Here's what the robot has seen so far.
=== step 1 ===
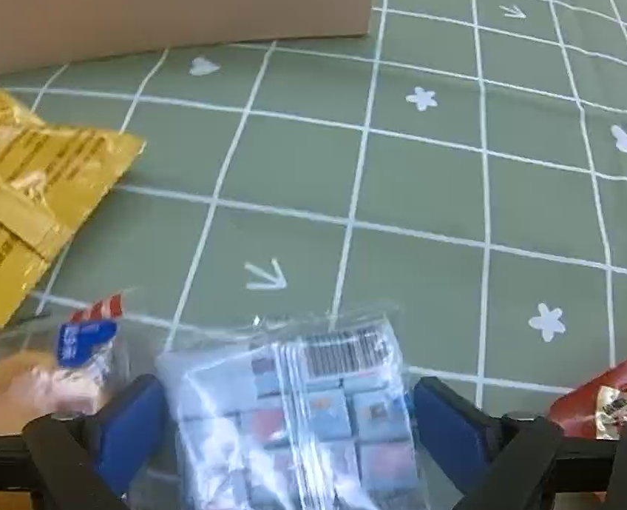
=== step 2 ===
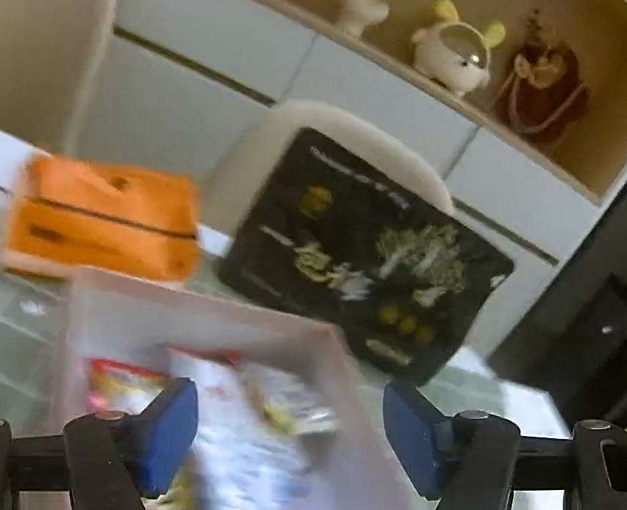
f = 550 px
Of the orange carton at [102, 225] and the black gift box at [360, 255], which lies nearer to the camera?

The orange carton

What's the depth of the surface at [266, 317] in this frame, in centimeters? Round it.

39 cm

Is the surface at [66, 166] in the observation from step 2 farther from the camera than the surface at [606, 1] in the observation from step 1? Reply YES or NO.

YES

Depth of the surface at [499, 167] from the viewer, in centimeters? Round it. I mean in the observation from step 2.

124 cm

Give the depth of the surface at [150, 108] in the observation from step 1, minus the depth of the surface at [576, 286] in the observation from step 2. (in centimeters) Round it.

-274 cm

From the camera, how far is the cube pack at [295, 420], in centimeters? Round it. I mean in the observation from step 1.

14 cm

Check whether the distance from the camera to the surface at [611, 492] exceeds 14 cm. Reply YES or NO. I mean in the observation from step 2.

NO

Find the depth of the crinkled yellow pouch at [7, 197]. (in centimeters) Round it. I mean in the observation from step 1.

17 cm

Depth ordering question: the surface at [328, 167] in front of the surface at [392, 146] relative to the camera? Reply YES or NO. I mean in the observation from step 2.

YES

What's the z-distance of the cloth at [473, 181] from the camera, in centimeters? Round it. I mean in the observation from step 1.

21 cm

